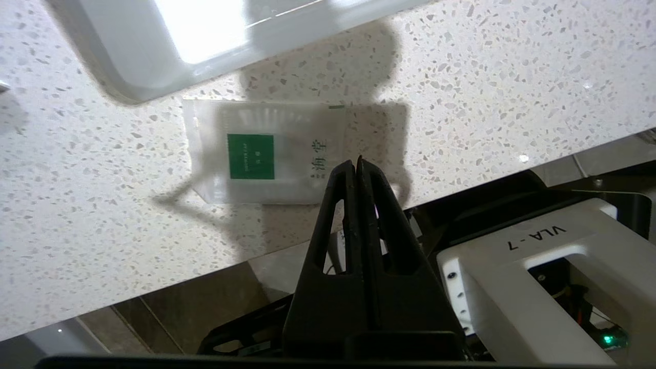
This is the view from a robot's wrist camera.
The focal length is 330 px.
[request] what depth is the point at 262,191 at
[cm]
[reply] 21.9 cm
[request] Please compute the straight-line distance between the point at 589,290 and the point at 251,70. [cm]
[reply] 41.7 cm
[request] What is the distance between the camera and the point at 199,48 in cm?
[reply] 19.1 cm
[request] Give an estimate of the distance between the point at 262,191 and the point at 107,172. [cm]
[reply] 10.0 cm
